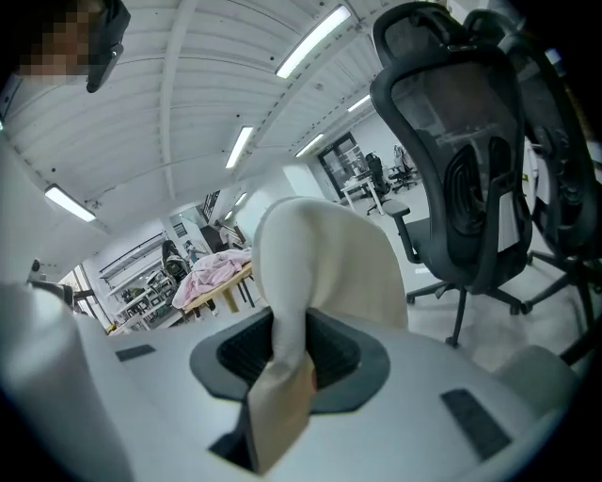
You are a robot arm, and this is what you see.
Q: Which is the more distant of point column 292, row 181 and point column 401, row 162?
A: Point column 292, row 181.
Q: what depth is point column 398, row 174 at
A: 2.95m.
Q: Guess how far point column 229, row 152 is from the lens.
A: 2.88m.
